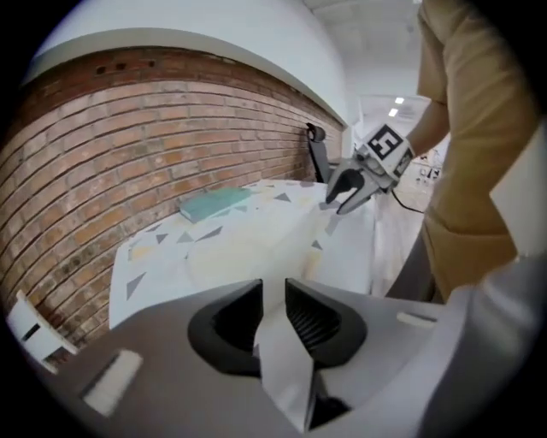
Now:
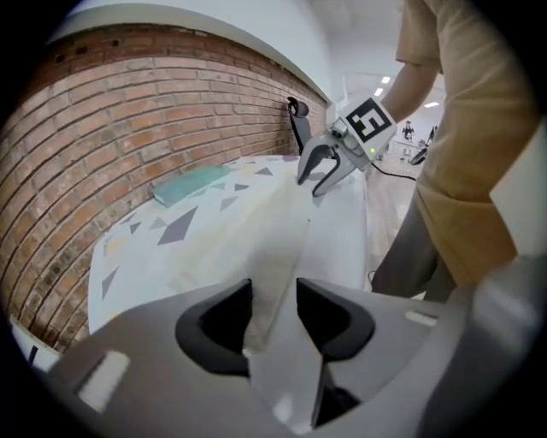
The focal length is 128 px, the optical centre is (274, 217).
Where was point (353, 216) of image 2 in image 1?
[361, 245]
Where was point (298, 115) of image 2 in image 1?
[316, 139]
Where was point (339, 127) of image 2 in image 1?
moved
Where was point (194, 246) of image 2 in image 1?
[220, 262]
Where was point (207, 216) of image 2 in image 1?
[231, 235]
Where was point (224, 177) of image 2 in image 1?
[246, 199]
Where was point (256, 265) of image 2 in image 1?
[274, 284]
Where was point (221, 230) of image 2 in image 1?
[244, 250]
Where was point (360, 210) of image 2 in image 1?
[368, 240]
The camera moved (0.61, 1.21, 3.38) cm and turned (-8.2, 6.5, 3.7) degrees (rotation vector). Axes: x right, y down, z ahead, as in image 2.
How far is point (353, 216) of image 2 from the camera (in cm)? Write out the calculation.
In image 1: (361, 245)
Lens distortion: too large to triangulate
Depth ≈ 19.6 cm
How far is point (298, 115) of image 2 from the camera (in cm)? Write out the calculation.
In image 1: (316, 139)
Lens distortion: too large to triangulate
Depth ≈ 86.3 cm
